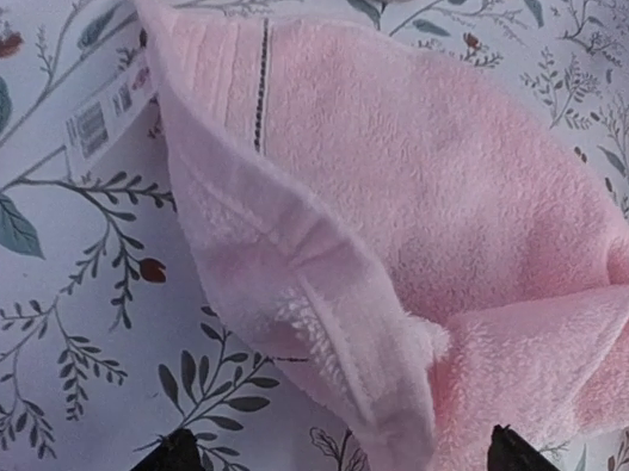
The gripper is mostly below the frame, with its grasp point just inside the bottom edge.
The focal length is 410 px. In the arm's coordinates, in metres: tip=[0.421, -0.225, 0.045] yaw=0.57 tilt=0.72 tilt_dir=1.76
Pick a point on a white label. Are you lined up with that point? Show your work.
White label: pixel (99, 122)
Spot straight below the gripper: (306, 419)
Gap right in the picture ≈ -0.085 m
Gap up in the picture ≈ 0.108 m
Picture right, in the arm's axes = (cos(yaw), sin(yaw)) = (cos(0.57), sin(0.57)) = (0.842, 0.540)
Picture up, in the arm's axes = (-sin(yaw), cos(yaw)) = (-0.540, 0.842)
Move = gap right · picture right + gap up · picture up = -0.085 · (0.842, 0.540) + 0.108 · (-0.540, 0.842) = (-0.130, 0.045) m
New position = tip + move = (0.421, -0.225) + (-0.130, 0.045) = (0.291, -0.180) m
Length of the move = √((-0.130)² + 0.045²) = 0.138 m
Lined up (within 0.02 m)? 0.138 ≥ 0.02, so no
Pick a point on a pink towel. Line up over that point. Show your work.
Pink towel: pixel (390, 230)
Spot straight below the gripper: (306, 419)
Gap right in the picture ≈ 0.033 m
Gap up in the picture ≈ 0.072 m
Picture right, in the arm's axes = (cos(yaw), sin(yaw)) = (cos(0.57), sin(0.57)) = (0.842, 0.540)
Picture up, in the arm's axes = (-sin(yaw), cos(yaw)) = (-0.540, 0.842)
Move = gap right · picture right + gap up · picture up = 0.033 · (0.842, 0.540) + 0.072 · (-0.540, 0.842) = (-0.011, 0.078) m
New position = tip + move = (0.421, -0.225) + (-0.011, 0.078) = (0.410, -0.147) m
Length of the move = √((-0.011)² + 0.078²) = 0.079 m
Lined up before the move (within 0.02 m)? 0.079 ≥ 0.02, so no
